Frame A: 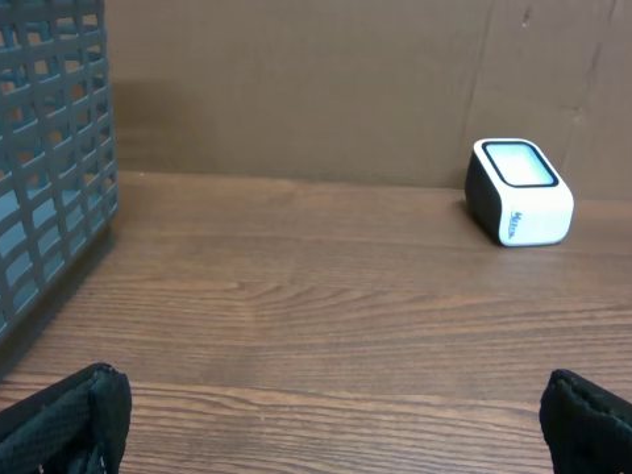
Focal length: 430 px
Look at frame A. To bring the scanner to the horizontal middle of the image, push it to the left.
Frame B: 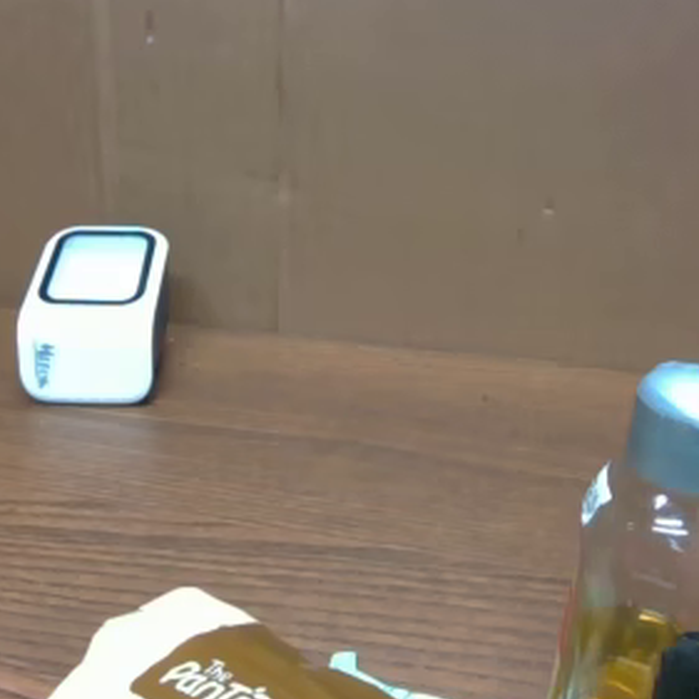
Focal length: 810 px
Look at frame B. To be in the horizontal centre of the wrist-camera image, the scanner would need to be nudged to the right.
